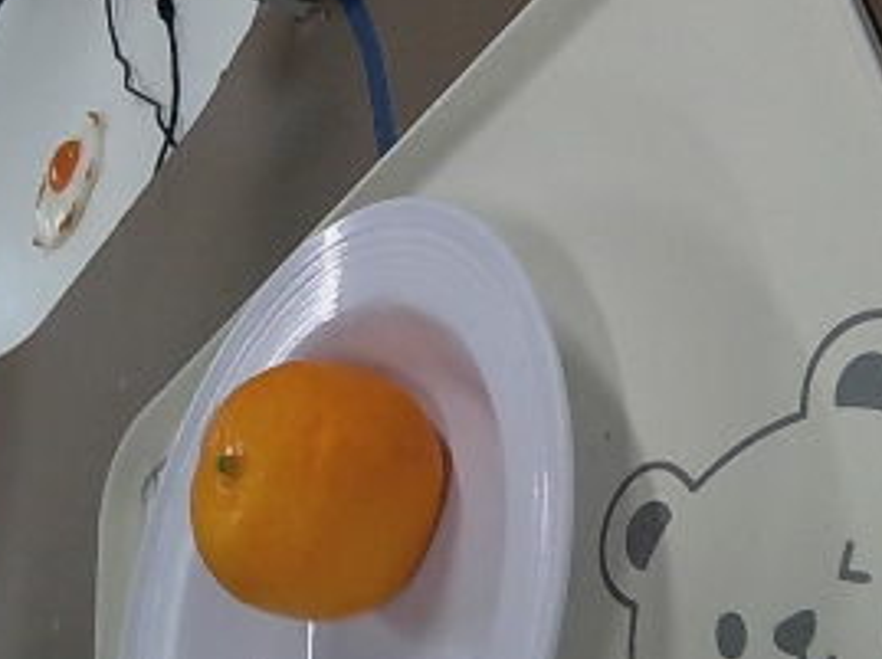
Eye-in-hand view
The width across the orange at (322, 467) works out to 69mm.
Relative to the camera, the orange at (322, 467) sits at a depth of 410mm.
